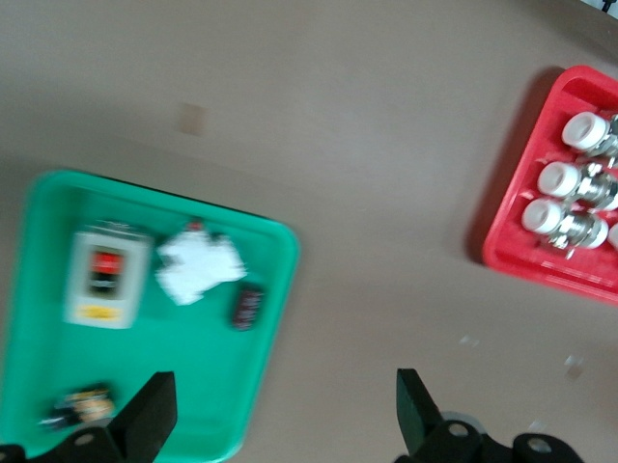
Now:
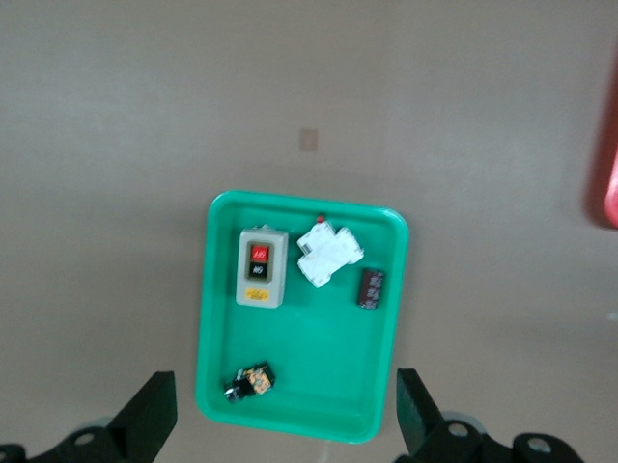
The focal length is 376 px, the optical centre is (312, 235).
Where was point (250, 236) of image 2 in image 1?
[97, 240]
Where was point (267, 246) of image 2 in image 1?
[121, 255]
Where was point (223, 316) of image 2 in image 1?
[50, 328]
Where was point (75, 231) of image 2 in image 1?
out of view
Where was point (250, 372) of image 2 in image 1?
[81, 398]
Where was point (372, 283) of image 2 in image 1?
[250, 303]
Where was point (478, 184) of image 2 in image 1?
[376, 206]
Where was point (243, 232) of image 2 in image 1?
[87, 233]
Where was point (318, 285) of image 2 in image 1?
[185, 302]
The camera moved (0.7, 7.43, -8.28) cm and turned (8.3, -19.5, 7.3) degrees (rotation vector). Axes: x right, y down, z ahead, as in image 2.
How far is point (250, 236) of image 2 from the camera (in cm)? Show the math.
Same point in image 1: (97, 240)
Lens distortion: small
Without the rotation = (97, 240) rotated by (-8.3, 19.5, -7.3) degrees = (247, 308)
Disparity in y = 308 - 236 = 72 px
Pixels from centre = 308 - 235 = 73 px
Depth = (focal length · move down - pixels from centre · move ahead) / disparity = (376 · 7.43 - 73 · (-8.28)) / 72 = (2793.68 - (-604.44)) / 72 = 3398.12 / 72 = 47.2 cm
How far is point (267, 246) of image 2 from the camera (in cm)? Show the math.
Same point in image 1: (121, 255)
Lens distortion: small
Without the rotation = (121, 255) rotated by (-8.3, 19.5, -7.3) degrees = (268, 321)
Disparity in y = 321 - 246 = 75 px
Pixels from centre = 321 - 235 = 86 px
Depth = (focal length · move down - pixels from centre · move ahead) / disparity = (376 · 7.43 - 86 · (-8.28)) / 75 = (2793.68 - (-712.08)) / 75 = 3505.76 / 75 = 46.7 cm
